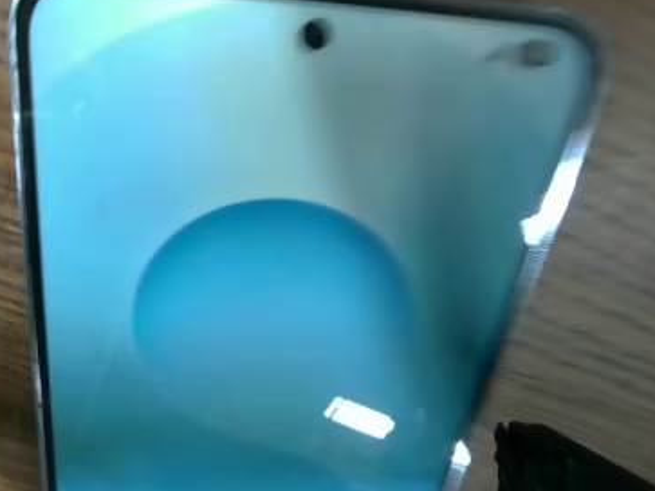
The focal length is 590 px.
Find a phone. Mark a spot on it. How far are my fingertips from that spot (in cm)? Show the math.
Where the fingertips would meet: at (235, 451), depth ≈ 9.5 cm
Phone: at (302, 143), depth ≈ 7.9 cm
Forward = object depth − fingertip depth = 7.9 − 9.5 = -1.6 cm
Right of the fingertips ≈ 0.9 cm
Down from the fingertips ≈ -4.7 cm
Total distance = √(forward² + right² + down²) = √((-1.6)² + 0.9² + (-4.7)²) = 5.0 cm
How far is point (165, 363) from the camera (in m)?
0.092
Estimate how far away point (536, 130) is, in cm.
8.1
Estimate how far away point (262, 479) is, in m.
0.102
